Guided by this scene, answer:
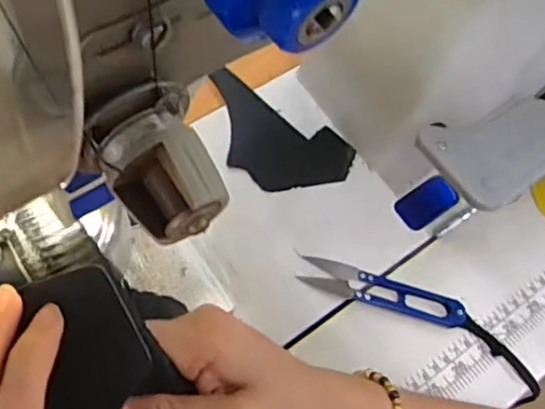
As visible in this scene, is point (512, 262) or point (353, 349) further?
point (512, 262)

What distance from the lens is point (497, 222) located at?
0.500 metres

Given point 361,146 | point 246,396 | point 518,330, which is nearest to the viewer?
point 246,396

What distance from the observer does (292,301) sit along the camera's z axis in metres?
0.453

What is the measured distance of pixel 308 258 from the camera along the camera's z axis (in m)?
0.470

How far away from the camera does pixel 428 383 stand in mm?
435

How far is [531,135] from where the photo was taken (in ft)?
1.383

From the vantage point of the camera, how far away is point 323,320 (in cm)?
44.9

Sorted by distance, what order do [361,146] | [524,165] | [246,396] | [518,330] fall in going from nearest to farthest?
1. [246,396]
2. [524,165]
3. [518,330]
4. [361,146]

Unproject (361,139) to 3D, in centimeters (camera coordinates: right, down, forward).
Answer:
(7.3, -5.3, 51.2)

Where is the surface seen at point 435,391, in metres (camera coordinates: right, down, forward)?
(0.111, 0.128, 0.435)

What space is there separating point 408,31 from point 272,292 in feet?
0.663

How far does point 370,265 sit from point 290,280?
6.4 centimetres

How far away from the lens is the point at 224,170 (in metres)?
0.488

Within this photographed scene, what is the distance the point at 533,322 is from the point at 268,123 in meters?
0.250

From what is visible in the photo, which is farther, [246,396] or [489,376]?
[489,376]

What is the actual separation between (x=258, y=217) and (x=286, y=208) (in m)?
0.026

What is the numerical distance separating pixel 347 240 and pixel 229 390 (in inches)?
9.68

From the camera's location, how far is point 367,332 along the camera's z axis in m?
0.447

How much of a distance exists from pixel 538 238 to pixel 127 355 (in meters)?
0.379

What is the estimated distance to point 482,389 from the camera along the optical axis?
0.442 m

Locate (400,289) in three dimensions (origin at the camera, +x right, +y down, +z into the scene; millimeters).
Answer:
(94, 62, 464)

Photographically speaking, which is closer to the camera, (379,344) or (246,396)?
(246,396)
